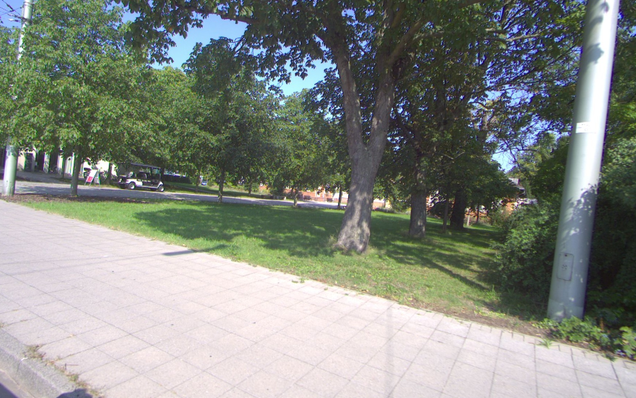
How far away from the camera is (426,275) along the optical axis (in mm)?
6681

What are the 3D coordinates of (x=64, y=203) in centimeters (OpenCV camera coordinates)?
(-923, 15, 1301)

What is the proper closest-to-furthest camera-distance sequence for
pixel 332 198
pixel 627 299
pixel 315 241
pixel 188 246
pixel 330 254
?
1. pixel 627 299
2. pixel 188 246
3. pixel 330 254
4. pixel 315 241
5. pixel 332 198

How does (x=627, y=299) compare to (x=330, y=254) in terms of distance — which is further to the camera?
(x=330, y=254)

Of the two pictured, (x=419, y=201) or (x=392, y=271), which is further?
(x=419, y=201)

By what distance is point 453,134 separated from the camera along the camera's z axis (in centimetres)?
1479

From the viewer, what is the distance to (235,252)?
6892 millimetres

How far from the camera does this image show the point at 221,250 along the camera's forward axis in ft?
22.4

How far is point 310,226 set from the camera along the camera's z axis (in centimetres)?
1359

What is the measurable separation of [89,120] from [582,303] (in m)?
15.0

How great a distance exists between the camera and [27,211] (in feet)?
31.8

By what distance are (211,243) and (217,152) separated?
555 inches

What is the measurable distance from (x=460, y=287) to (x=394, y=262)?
1594mm

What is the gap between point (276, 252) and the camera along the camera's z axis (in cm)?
731

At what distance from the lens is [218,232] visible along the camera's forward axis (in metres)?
9.20

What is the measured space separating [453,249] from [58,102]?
14147 mm

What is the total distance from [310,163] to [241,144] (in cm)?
713

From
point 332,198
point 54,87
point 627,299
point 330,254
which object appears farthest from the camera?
point 332,198

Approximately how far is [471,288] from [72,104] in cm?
1339

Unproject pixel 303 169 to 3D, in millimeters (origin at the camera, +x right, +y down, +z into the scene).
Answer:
(-1091, -2092, 26827)

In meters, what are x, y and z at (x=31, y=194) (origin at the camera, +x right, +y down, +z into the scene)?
(-12.03, -0.19, 15.02)

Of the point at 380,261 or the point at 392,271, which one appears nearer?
the point at 392,271

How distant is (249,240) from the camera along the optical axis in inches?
328
